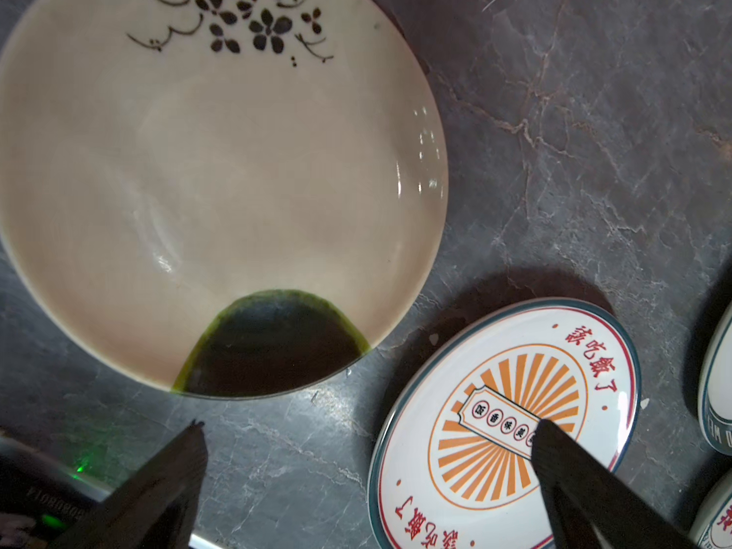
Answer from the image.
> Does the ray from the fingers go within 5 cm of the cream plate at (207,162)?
No
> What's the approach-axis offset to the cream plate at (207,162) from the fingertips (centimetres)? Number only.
6.6
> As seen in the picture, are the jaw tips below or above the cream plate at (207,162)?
Below
